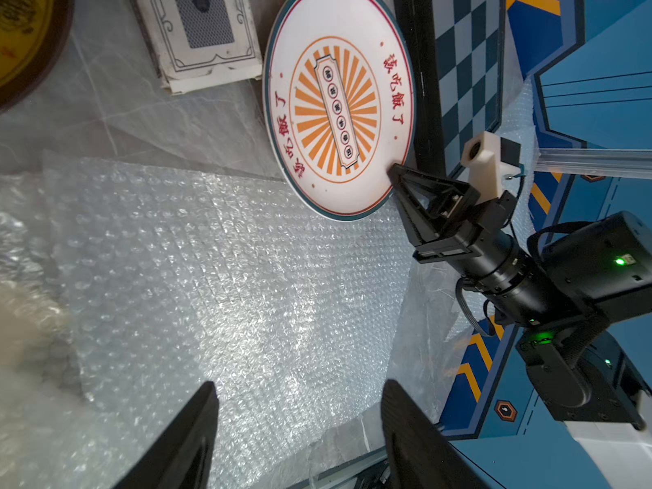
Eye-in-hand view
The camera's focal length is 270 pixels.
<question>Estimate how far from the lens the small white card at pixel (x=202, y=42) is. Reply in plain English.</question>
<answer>The z-distance from the camera to the small white card at pixel (x=202, y=42) is 14.7 centimetres.</answer>
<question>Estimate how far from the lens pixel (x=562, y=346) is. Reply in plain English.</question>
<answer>The z-distance from the camera to pixel (x=562, y=346) is 26.2 centimetres.</answer>
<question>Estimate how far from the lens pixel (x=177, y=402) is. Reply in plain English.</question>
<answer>The z-distance from the camera to pixel (x=177, y=402) is 21.4 centimetres.</answer>
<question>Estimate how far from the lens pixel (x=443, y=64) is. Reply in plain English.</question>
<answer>The z-distance from the camera to pixel (x=443, y=64) is 28.6 centimetres.</answer>
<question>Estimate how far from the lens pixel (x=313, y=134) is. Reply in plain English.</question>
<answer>The z-distance from the camera to pixel (x=313, y=134) is 22.8 centimetres.</answer>
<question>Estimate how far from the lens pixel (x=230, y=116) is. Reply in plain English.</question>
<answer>The z-distance from the camera to pixel (x=230, y=116) is 18.6 centimetres.</answer>
